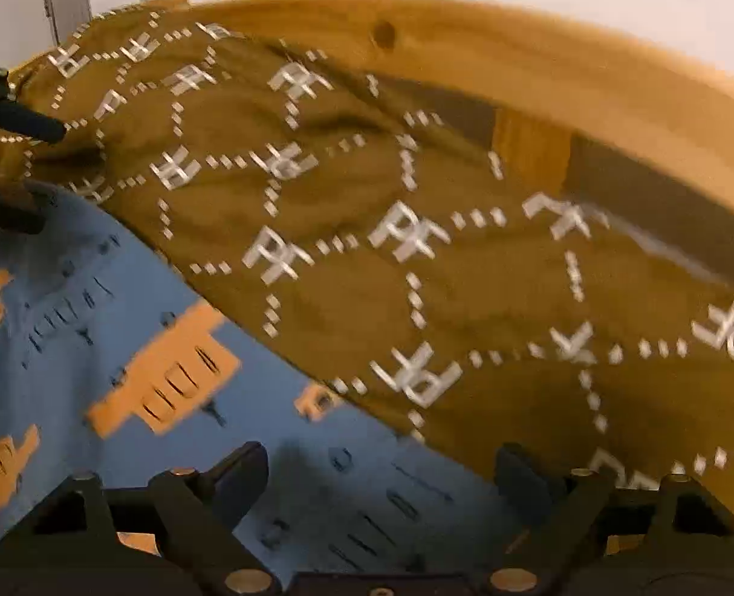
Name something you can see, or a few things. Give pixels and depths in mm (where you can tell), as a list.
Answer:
- blue sheet [72,349]
- pants [436,264]: 205 mm
- wooden bed rail [589,59]: 187 mm

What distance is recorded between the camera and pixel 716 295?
0.459 feet

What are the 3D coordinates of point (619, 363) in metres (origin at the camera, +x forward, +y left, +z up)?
(0.148, -0.094, -0.023)

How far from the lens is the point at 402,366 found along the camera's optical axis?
176mm

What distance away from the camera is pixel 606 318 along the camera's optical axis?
16.1 cm

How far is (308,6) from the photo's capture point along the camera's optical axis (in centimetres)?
29.3

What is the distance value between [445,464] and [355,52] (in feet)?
0.896

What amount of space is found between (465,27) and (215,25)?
19.9 centimetres

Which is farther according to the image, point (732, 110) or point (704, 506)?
point (732, 110)

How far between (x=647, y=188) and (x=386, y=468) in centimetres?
18.0

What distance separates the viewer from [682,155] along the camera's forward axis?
17.4cm

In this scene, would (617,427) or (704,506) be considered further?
(617,427)

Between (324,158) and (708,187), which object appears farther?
(324,158)

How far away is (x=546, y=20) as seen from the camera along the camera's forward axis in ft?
0.631

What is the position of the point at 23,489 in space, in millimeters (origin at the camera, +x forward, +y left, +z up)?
(136, 146, -75)

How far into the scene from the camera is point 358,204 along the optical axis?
229 millimetres

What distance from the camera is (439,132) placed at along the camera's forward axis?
23.2cm

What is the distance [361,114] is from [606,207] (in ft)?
0.483
